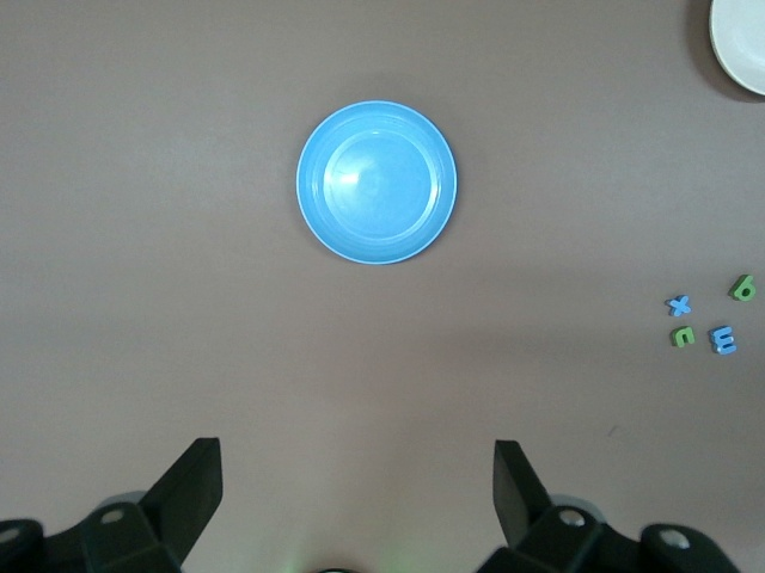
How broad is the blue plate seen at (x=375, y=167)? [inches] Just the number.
7.8
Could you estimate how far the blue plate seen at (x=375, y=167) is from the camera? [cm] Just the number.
58.9
